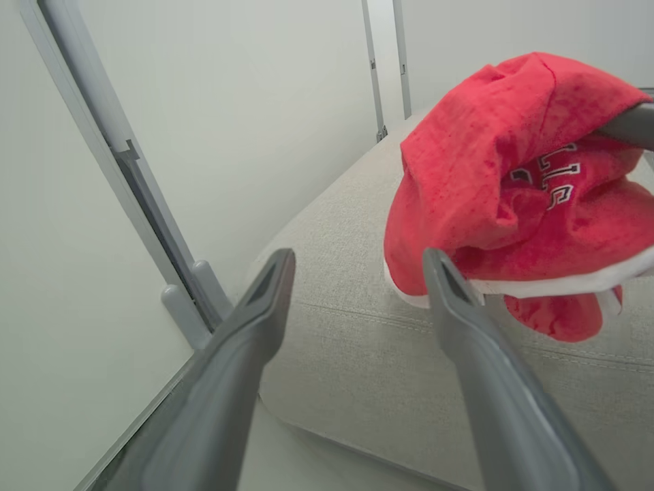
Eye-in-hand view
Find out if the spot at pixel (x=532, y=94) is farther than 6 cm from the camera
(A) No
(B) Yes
B
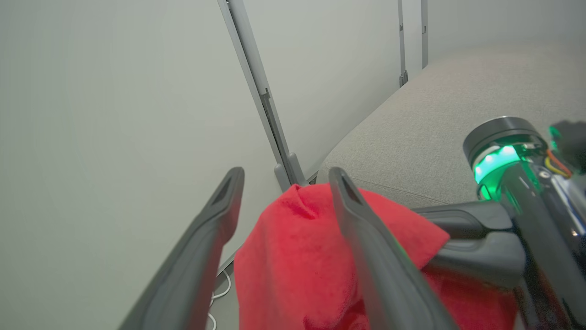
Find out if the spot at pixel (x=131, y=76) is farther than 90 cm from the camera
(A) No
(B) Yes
A
